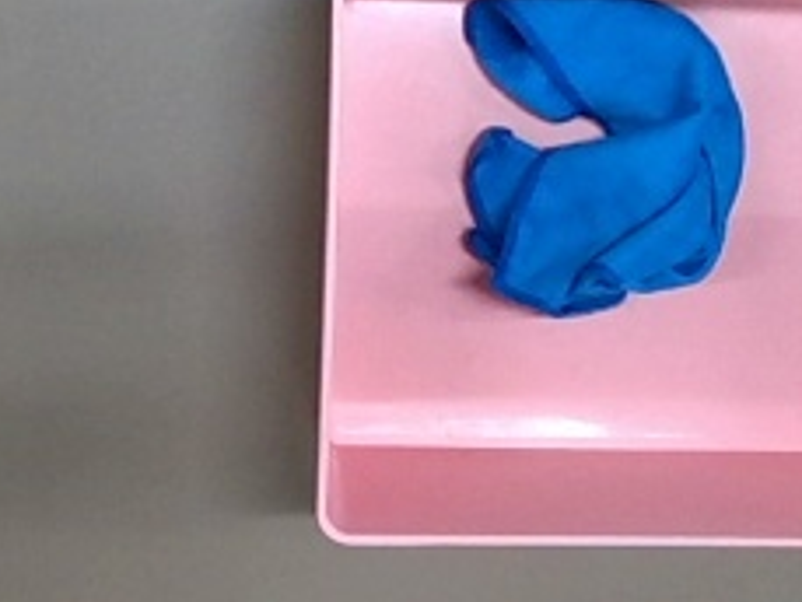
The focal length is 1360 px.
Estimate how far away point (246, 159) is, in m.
0.65
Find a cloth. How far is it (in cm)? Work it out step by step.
Position in the image: (593, 222)
Opposite edges: (471, 154), (744, 154)
Size in pixels = 744 − 471 = 273 px
Physical size ≈ 12.4 cm
Depth = focal length × physical size ÷ size in pixels = 1360 × 12.4 ÷ 273 = 61.8 cm
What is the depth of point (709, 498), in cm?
61.5
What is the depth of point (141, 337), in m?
0.66
